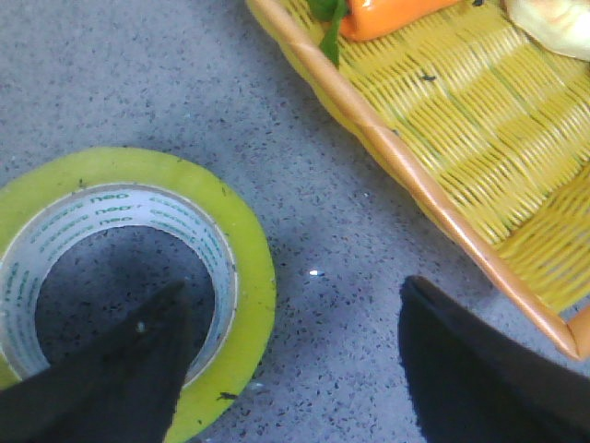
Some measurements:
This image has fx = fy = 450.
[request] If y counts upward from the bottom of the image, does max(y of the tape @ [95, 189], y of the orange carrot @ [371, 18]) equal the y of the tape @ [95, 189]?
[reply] No
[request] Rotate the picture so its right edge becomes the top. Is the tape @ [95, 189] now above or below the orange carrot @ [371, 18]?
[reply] Below
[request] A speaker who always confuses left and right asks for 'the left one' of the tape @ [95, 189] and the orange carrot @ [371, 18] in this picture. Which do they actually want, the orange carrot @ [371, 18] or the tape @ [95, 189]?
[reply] The orange carrot
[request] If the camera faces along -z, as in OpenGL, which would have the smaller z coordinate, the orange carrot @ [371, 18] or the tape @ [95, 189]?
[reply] The orange carrot
